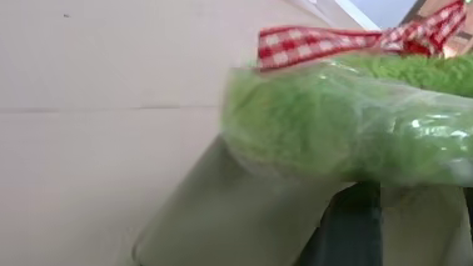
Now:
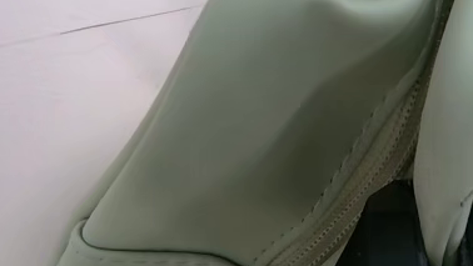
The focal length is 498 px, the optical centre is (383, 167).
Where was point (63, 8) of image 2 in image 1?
[129, 77]
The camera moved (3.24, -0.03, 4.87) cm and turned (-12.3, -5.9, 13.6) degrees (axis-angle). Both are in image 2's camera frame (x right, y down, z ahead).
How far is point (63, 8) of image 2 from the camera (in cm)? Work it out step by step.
Match in image 1: (129, 77)
Lens distortion: too large to triangulate
Depth by eye ≈ 29.1 cm
